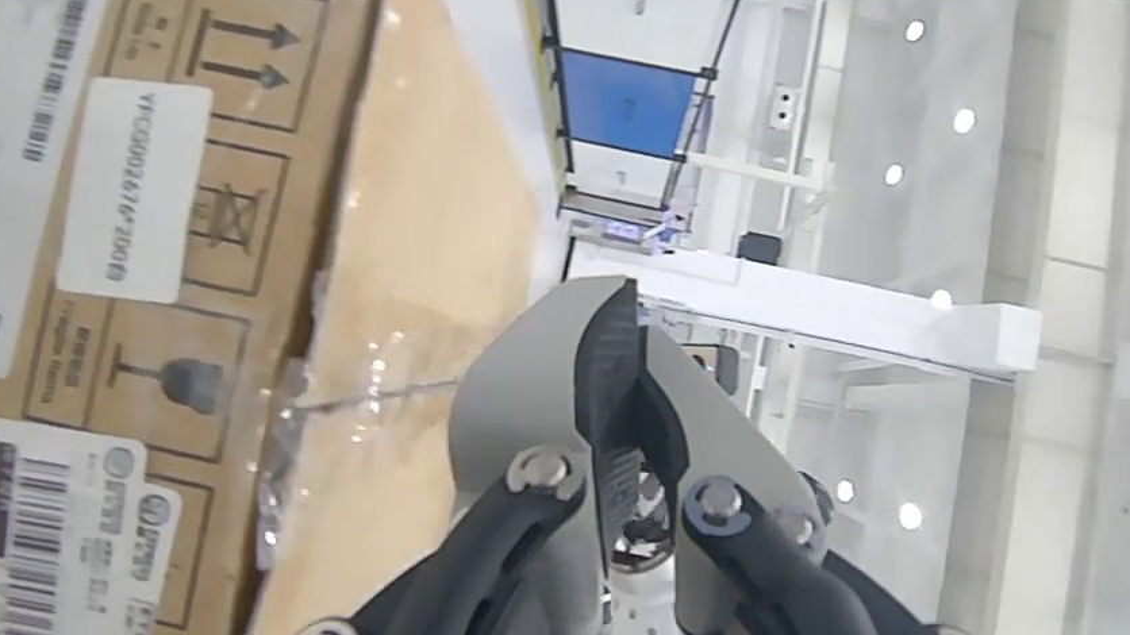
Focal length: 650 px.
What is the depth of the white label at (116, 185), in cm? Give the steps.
Actual span ≈ 2.4 cm
Edges: (72, 178), (193, 199)
Span in pixels = √((193 - 72)² + (199 - 178)²) = 123 px
Distance = focal length × actual span / span in pixels = 650 × 2.4 / 123 = 12.7 cm
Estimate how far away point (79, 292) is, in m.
0.119
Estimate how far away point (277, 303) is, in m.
0.127
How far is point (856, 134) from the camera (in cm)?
562.0
